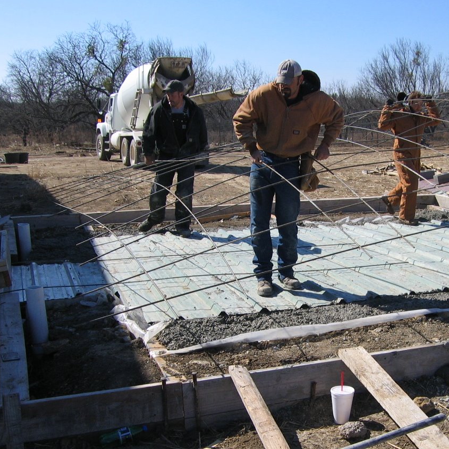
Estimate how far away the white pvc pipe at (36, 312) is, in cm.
383.0
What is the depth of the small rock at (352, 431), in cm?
313.3
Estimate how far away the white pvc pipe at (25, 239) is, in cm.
618.4
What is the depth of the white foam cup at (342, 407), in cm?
327.0
